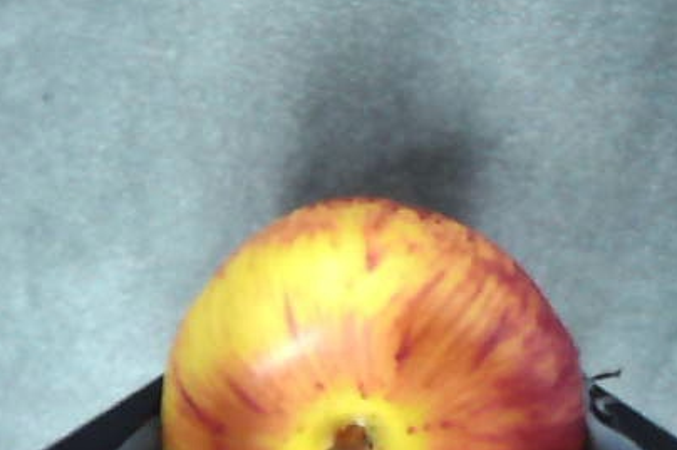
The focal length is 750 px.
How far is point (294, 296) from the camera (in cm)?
9.9
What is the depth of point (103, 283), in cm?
17.0
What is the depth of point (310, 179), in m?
0.167
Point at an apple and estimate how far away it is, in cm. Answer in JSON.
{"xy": [372, 393], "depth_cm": 9.8}
